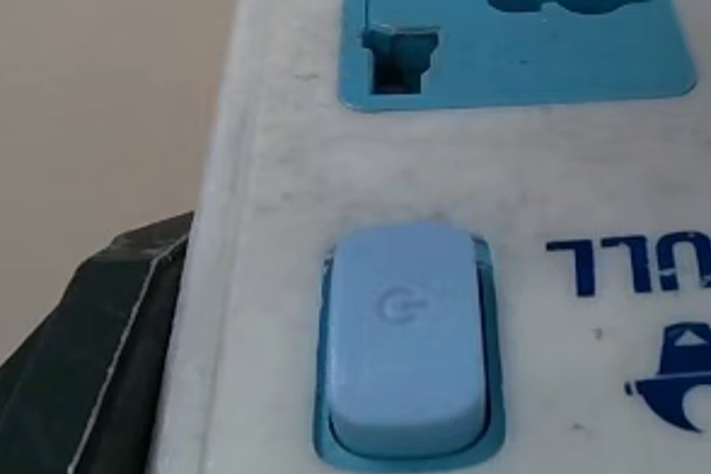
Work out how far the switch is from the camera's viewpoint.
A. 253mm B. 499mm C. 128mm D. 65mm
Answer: D. 65mm
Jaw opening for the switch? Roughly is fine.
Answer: 11mm
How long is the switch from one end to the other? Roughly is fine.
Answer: 17mm
